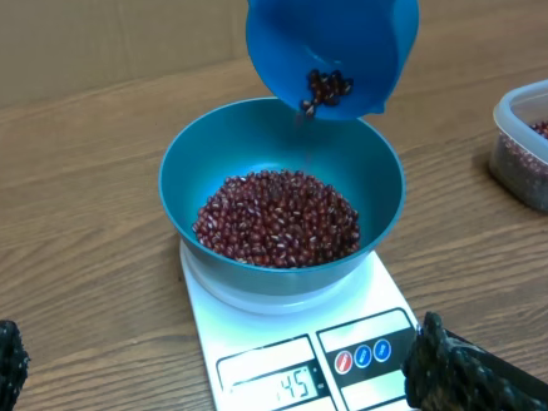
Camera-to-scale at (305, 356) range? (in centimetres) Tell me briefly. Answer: The scale at (305, 356) is at a depth of 28.5 cm.
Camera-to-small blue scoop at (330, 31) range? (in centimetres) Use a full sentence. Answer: The small blue scoop at (330, 31) is at a depth of 21.8 cm.
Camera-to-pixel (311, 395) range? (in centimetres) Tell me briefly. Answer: Pixel (311, 395) is at a depth of 27.1 cm.
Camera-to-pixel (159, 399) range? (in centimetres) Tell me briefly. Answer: Pixel (159, 399) is at a depth of 27.8 cm.
